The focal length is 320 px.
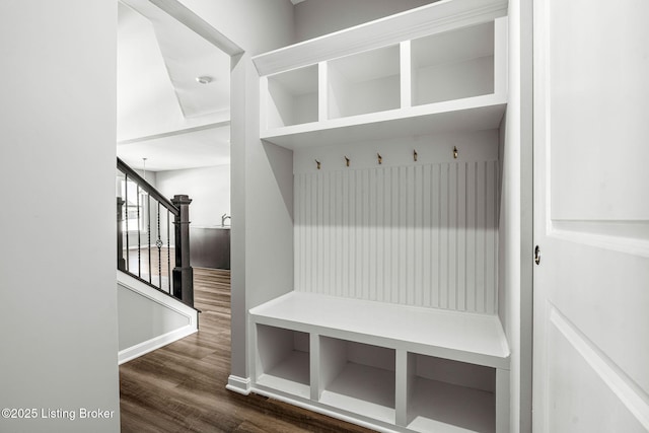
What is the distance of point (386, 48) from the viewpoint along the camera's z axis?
1678 mm

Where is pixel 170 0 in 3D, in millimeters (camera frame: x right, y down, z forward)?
(-712, -1001, 1468)

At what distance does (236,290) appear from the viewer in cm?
197

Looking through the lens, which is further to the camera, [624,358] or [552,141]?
[552,141]

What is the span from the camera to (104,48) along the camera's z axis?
1.12 meters

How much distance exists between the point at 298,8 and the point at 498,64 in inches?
63.6

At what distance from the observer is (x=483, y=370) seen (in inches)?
71.2

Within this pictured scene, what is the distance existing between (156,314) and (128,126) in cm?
342

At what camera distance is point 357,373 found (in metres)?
2.03

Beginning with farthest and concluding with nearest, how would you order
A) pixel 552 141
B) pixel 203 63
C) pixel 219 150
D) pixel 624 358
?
pixel 219 150 > pixel 203 63 > pixel 552 141 > pixel 624 358

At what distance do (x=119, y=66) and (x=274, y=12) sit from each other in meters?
2.35

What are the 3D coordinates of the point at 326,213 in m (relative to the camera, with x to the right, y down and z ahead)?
(0.01, -0.02, 2.29)

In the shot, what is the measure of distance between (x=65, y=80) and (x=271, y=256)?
4.62ft

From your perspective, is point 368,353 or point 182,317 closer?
point 368,353

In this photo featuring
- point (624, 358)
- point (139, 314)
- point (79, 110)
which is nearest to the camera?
point (624, 358)

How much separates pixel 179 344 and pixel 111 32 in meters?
2.32

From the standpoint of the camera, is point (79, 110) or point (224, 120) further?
point (224, 120)

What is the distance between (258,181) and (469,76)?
1391mm

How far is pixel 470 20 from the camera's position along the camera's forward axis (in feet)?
4.78

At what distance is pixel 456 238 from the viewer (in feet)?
6.20

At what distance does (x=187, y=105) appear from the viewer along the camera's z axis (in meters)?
3.96

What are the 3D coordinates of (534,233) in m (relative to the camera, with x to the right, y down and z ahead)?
(0.70, 0.06, 1.05)

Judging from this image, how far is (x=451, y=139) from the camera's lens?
6.20 feet
